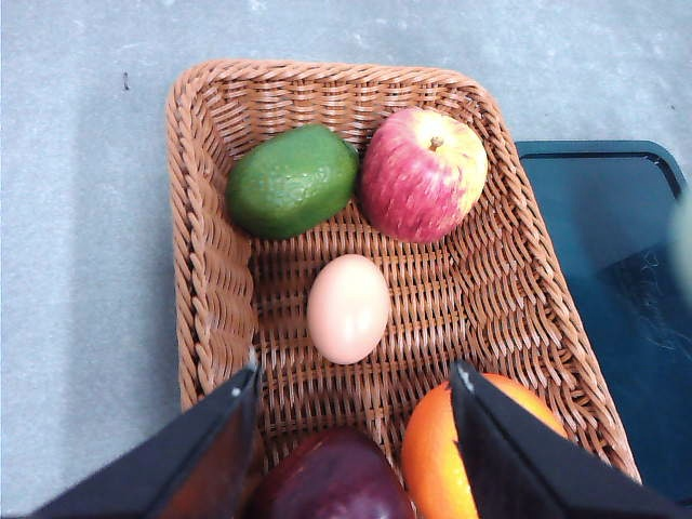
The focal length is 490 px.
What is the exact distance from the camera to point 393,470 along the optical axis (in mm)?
205

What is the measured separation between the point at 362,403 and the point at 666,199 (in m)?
0.306

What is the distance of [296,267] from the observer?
0.291m

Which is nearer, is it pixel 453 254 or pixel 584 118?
pixel 453 254

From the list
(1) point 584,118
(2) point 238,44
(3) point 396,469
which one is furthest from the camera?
(1) point 584,118

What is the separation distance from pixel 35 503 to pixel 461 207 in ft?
0.835

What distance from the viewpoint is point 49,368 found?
250 millimetres

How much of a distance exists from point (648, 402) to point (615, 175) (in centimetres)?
18.0

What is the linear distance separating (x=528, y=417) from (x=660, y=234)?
350 millimetres

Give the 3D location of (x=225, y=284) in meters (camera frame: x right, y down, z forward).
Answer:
(-0.067, 0.013, 0.245)

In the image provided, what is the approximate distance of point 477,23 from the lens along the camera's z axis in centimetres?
44.7

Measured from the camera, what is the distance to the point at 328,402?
0.263 metres

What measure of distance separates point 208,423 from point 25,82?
1.066 ft

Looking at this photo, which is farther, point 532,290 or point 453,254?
point 453,254

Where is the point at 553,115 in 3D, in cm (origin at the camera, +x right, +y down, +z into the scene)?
(16.3, -12.1, 41.6)

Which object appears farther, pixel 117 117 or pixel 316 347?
pixel 117 117

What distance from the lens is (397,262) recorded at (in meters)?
0.309

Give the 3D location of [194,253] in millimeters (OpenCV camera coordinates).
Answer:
(-76, -2, 226)

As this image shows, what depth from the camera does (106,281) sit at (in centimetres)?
27.5

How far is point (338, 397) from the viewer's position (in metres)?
0.266

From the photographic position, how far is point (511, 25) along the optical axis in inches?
18.01

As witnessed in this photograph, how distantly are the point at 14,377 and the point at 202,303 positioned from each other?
4.49 inches

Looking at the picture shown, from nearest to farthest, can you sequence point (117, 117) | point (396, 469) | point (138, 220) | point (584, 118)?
point (396, 469)
point (138, 220)
point (117, 117)
point (584, 118)
